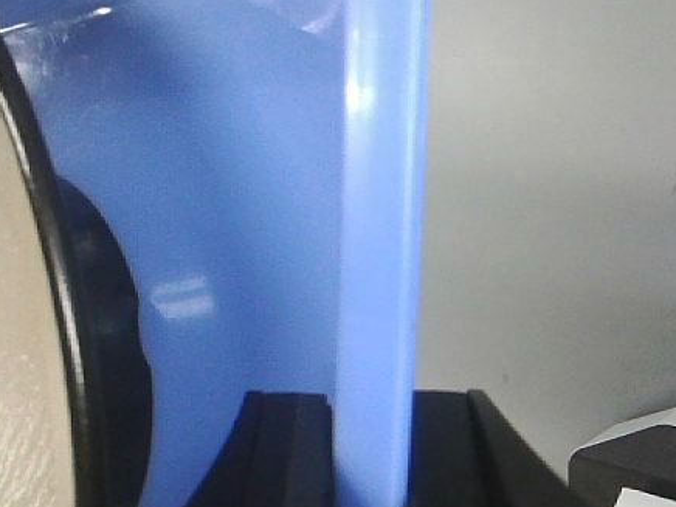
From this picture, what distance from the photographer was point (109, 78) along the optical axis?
0.247m

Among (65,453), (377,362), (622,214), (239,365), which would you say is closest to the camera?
(377,362)

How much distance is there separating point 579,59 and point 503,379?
50.0 cm

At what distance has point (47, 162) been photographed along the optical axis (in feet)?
0.392

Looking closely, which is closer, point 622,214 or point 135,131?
point 135,131

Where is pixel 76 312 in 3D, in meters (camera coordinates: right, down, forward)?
(-0.038, 0.009, 0.115)

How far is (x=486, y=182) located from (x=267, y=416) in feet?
3.640

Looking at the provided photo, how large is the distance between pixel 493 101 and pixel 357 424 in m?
1.117

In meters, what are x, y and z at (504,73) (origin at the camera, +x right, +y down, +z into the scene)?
(0.252, -0.272, 1.151)

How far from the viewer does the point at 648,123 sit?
3.399 ft

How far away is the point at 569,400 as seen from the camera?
1152 millimetres

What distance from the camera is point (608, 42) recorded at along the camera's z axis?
1059mm

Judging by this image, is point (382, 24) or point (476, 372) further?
point (476, 372)

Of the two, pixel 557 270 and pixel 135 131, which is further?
pixel 557 270

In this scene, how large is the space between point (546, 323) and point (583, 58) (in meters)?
0.392

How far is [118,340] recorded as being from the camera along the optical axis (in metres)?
0.212

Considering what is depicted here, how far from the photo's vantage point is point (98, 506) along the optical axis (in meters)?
0.120

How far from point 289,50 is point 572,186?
979 millimetres

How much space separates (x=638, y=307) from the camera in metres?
1.068

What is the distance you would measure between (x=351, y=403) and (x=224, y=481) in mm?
19

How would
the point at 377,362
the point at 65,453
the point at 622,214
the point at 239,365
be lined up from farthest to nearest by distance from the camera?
the point at 622,214
the point at 239,365
the point at 65,453
the point at 377,362

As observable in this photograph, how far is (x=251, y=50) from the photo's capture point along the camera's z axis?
0.207 metres

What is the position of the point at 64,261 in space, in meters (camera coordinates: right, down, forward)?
(-0.041, 0.001, 0.116)
